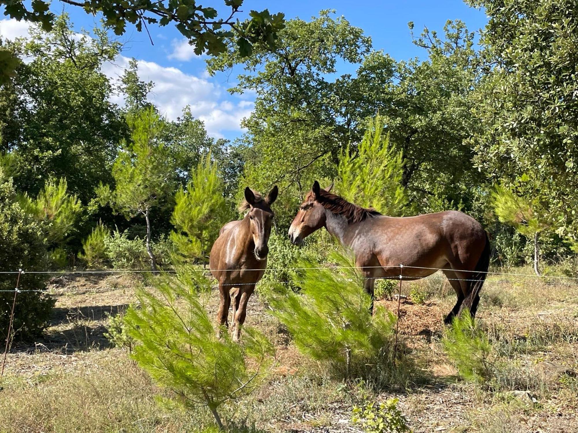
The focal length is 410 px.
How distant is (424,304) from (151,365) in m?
6.10

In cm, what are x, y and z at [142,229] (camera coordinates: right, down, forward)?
(-809, 74, 2248)

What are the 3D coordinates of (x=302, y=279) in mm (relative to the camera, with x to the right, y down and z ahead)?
(150, 692, 4457)

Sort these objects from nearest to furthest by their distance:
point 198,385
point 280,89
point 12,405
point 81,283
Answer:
point 198,385 → point 12,405 → point 81,283 → point 280,89

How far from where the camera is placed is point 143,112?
14.3 metres

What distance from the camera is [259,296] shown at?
8797mm

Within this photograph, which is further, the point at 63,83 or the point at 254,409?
the point at 63,83

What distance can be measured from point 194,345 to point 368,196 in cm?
660

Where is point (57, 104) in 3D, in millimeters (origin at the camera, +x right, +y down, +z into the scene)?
(-11768, -5675, 20672)

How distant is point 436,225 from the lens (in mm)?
5797

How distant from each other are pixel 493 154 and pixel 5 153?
20.4 meters

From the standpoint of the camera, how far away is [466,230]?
18.6 feet

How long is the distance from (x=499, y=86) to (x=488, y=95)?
17.5 inches

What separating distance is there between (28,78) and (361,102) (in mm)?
16231

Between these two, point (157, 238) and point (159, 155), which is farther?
point (157, 238)

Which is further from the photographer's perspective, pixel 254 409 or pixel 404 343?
pixel 404 343

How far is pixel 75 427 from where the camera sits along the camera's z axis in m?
3.10

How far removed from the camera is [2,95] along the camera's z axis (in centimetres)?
1881

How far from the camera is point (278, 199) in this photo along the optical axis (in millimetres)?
15742

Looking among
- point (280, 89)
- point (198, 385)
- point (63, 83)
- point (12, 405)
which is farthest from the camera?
point (63, 83)

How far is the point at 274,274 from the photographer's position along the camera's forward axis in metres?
8.51

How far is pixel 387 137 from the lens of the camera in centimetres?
1020

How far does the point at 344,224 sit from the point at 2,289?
210 inches
